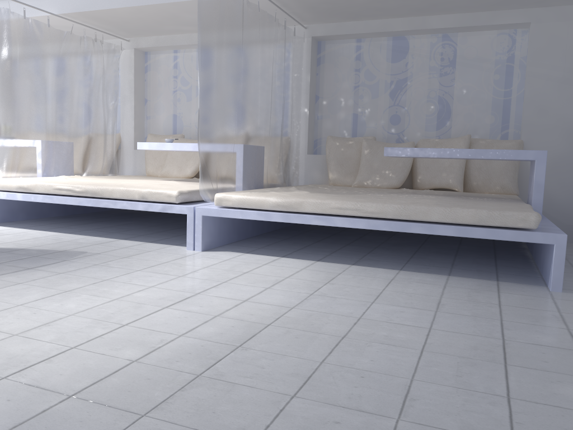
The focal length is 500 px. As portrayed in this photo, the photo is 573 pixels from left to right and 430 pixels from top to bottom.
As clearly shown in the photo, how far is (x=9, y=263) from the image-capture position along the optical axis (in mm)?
2780

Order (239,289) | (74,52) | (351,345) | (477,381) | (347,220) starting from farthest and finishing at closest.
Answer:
(74,52) > (347,220) > (239,289) > (351,345) > (477,381)

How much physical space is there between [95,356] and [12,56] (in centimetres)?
384

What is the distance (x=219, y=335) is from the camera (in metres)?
1.77

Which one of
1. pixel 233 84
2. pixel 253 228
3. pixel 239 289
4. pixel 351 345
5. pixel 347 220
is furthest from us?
pixel 253 228

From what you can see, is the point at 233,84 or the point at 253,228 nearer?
the point at 233,84

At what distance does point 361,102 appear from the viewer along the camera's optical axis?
5077 mm

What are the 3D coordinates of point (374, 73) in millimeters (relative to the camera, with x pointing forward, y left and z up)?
(5004, -883, 1425)

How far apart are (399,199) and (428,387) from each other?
1933mm

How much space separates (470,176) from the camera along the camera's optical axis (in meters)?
4.42

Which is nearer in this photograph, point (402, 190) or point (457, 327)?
point (457, 327)

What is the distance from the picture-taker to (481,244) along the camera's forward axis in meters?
4.07

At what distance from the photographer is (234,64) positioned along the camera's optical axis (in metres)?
3.73

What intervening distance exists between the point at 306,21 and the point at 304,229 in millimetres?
2058

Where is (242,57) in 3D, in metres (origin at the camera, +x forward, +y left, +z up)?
(3.80, 0.34, 1.21)

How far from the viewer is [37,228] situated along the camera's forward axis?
412 centimetres

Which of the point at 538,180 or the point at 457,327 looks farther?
the point at 538,180

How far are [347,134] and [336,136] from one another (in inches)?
8.2

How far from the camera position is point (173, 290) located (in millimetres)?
2344

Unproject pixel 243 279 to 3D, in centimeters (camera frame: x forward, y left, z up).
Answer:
(260, 22, -34)

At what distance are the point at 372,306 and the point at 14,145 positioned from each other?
12.5ft

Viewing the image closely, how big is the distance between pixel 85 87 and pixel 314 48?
8.06 ft

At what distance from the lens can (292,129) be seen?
4901 mm
